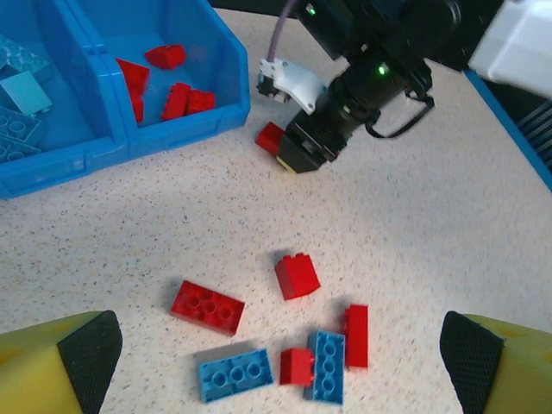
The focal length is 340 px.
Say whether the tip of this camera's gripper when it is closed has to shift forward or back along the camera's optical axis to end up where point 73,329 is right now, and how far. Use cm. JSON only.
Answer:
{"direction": "back", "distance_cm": 1.7}

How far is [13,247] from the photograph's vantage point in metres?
0.30

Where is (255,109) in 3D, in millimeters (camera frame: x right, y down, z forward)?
(-30, -145, 498)

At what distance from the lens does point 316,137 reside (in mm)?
370

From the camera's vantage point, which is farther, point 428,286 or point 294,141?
point 428,286

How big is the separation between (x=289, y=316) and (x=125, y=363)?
0.16m

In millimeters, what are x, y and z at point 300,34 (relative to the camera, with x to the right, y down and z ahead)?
(47, -330, 639)

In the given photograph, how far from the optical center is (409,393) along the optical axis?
1.187ft

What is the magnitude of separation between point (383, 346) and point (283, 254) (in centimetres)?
15.3

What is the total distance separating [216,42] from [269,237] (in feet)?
0.79

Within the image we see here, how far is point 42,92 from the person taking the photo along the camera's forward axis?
36.3cm

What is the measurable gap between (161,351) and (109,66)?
0.26 meters

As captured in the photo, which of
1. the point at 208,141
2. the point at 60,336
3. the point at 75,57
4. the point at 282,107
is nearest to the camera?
the point at 60,336

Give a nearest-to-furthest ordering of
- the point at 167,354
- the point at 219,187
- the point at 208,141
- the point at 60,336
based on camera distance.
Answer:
the point at 60,336 → the point at 167,354 → the point at 219,187 → the point at 208,141

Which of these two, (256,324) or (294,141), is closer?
(256,324)

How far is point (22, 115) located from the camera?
0.34 meters

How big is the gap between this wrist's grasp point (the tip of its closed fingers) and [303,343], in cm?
28.1

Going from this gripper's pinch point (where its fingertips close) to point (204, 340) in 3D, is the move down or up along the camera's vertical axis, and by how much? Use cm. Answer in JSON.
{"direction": "down", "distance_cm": 9.4}

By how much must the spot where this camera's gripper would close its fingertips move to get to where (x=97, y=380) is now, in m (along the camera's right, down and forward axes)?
(-0.046, 0.009, -0.010)

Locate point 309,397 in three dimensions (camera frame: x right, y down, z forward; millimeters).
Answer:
(31, 179, 313)

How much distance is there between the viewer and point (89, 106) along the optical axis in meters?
0.36

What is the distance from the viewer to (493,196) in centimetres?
58.9

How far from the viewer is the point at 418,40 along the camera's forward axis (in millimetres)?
261

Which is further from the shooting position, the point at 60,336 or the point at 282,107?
the point at 282,107

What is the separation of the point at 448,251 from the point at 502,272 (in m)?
0.10

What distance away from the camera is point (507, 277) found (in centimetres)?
50.1

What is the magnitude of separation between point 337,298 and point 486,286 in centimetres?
24.5
